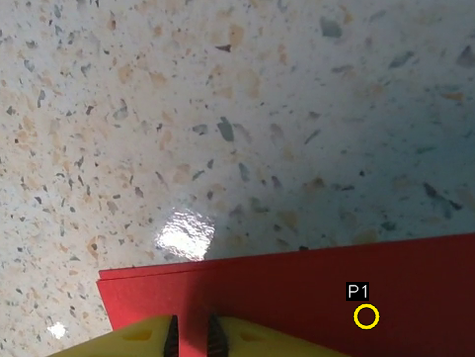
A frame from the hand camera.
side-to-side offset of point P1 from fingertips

Right 33 mm

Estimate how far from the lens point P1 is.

75 mm

